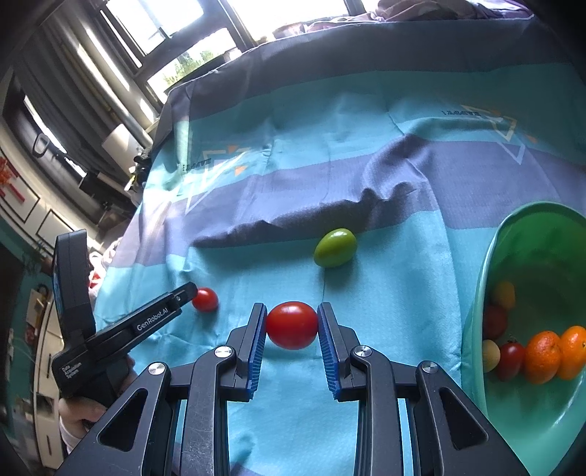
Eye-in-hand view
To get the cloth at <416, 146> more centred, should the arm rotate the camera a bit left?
no
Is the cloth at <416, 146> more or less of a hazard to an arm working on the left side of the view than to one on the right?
less
